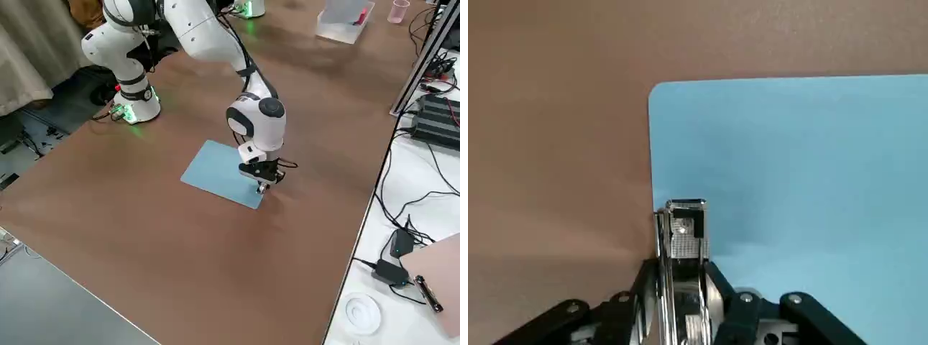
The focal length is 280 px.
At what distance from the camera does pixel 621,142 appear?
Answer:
147 mm
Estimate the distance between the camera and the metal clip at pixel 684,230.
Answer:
147 mm
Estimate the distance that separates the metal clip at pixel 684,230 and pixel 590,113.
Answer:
79 mm
